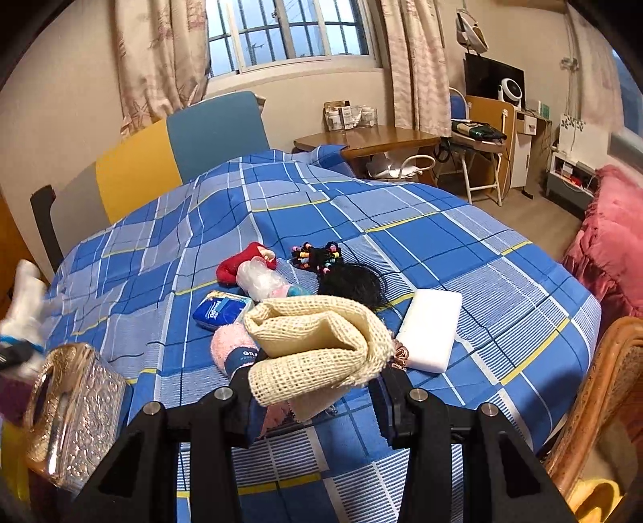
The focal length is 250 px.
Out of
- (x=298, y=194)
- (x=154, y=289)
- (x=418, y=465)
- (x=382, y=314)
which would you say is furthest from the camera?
(x=298, y=194)

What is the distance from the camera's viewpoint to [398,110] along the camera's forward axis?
1139 millimetres

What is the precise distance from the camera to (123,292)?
0.410 meters

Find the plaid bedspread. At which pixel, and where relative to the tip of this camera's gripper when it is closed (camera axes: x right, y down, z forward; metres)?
[422, 241], offset (0.163, -0.100, 0.238)

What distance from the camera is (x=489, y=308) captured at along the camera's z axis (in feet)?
0.824

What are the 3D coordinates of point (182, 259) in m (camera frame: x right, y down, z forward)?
(-0.275, -0.045, 0.442)

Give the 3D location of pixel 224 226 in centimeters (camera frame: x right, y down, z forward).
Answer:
(-21.0, -12.2, 50.9)

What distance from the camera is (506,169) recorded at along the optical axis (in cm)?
129.0

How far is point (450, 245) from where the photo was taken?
1.156 feet

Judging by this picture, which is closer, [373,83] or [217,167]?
[217,167]

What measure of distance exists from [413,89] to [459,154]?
1.678ft

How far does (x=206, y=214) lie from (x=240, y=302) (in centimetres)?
35.8

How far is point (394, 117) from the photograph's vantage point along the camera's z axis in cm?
120.5

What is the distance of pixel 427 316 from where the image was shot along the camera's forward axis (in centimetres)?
23.6

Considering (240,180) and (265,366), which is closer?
(265,366)

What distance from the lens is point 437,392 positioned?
0.638 feet

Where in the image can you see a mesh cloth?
(318,342)

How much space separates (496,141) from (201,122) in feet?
5.236

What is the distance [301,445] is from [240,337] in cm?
12.1
